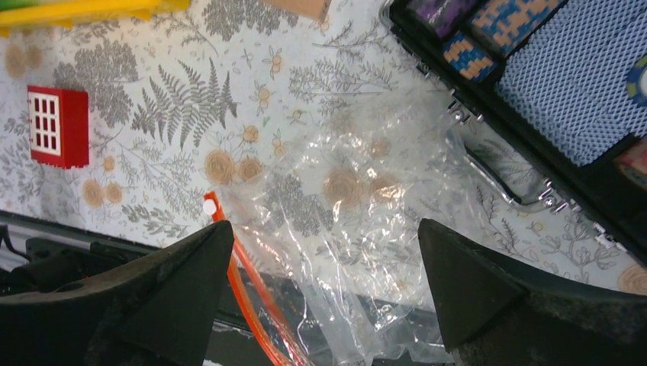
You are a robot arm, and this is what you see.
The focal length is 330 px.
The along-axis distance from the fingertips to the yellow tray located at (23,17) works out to 29 cm.
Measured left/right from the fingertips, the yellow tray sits 33 cm left.
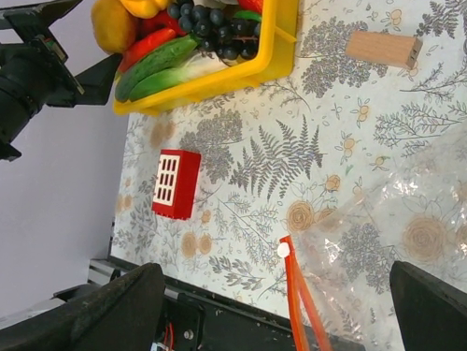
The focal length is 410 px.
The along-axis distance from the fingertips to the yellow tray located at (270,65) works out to 34 cm.
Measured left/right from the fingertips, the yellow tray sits 1 cm left.
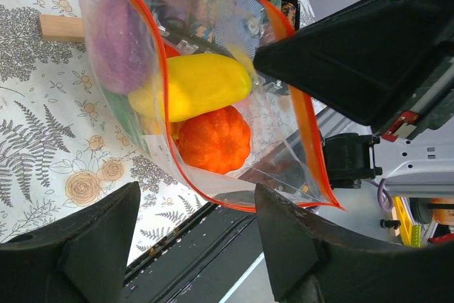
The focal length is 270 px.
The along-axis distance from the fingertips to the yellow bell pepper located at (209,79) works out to 12 cm.
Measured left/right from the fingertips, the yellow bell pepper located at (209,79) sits 1 cm right.
